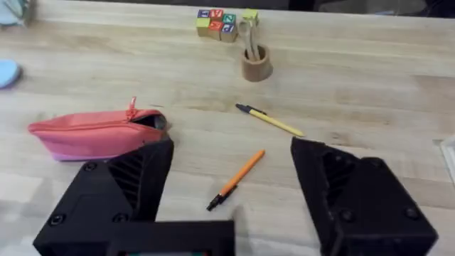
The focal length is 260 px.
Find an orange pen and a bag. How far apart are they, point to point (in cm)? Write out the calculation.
Orange pen: pixel (229, 187), depth ~ 44.8 cm
Bag: pixel (97, 135), depth ~ 43.8 cm
Offset across the image ~ 24.1 cm
Depth offset = 44.8 - 43.8 = 1.0 cm
Distance = sqrt(offset across the image**2 + depth offset**2) = sqrt(24.1**2 + 1.0**2) = 24.1 cm
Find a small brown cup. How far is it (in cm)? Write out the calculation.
Location: (257, 70)
Edge pixels: (242, 66), (269, 60)
Size in pixels = sqrt((269 - 242)**2 + (66 - 60)**2) = 28 px
True size ~ 5.5 cm
Distance = focal length * true size / size in pixels = 260 * 5.5 / 28 = 51.1 cm
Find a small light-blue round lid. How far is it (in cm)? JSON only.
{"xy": [10, 70], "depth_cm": 60.7}
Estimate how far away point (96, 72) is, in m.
0.602
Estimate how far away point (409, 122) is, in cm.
49.0
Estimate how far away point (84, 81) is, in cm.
59.1
